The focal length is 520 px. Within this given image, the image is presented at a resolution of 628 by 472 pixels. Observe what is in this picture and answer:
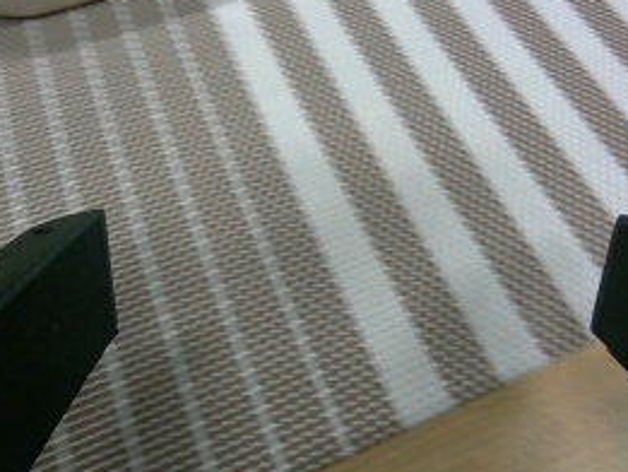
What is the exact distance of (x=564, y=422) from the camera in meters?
0.11

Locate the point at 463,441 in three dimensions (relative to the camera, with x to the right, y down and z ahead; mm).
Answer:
(29, 40, 105)

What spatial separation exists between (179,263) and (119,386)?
0.094 ft

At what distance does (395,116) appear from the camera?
138 millimetres

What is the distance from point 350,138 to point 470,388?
2.61 inches

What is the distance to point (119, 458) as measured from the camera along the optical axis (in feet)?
0.33

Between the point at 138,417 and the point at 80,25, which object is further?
the point at 80,25

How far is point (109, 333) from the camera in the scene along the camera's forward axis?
0.10 meters

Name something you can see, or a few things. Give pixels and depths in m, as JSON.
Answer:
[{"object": "striped placemat", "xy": [301, 169], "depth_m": 0.130}]

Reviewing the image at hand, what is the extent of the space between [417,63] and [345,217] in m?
0.05

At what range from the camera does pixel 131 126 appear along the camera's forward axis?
13.5 cm

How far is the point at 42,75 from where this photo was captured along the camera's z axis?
14.1 cm

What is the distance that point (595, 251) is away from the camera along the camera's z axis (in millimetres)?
123

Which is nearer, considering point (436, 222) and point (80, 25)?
point (436, 222)

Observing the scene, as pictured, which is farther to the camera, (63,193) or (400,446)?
(63,193)

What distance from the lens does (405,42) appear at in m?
0.15

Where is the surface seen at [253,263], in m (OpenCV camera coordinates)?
(-0.014, 0.006, 0.119)
